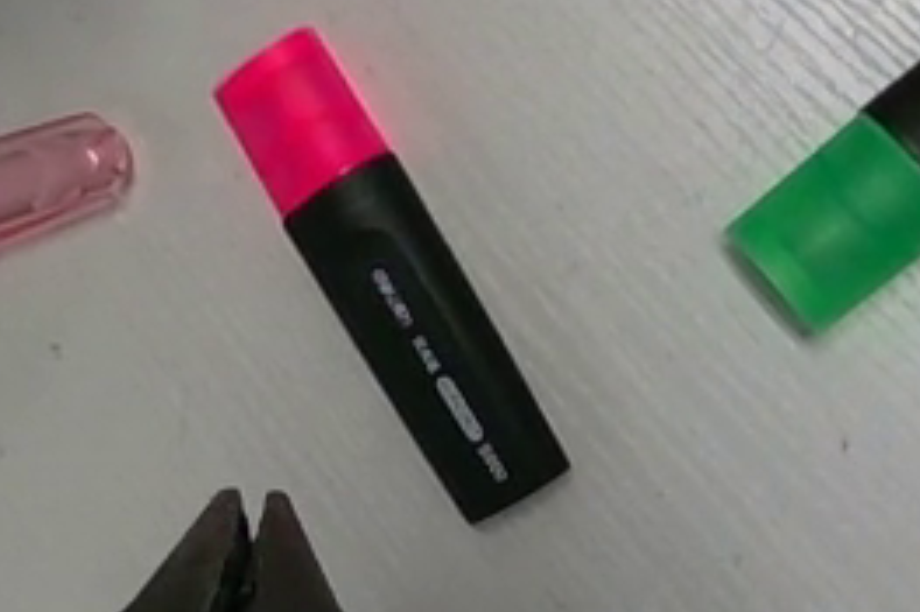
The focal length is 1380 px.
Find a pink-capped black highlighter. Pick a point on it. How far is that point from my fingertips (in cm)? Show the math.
Where the fingertips would meet: pixel (250, 523), depth ~ 14.9 cm
Pink-capped black highlighter: pixel (358, 225), depth ~ 27.3 cm
Ahead = object depth - fingertip depth = 27.3 - 14.9 = 12.4 cm
Right of the fingertips ~ 1.6 cm
Down from the fingertips ~ -4.5 cm
Straight-line distance = sqrt(ahead**2 + right**2 + down**2) = sqrt(12.4**2 + 1.6**2 + (-4.5)**2) = 13.3 cm
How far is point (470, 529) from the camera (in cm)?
28.1
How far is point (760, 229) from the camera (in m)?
0.25
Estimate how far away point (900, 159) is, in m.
0.24
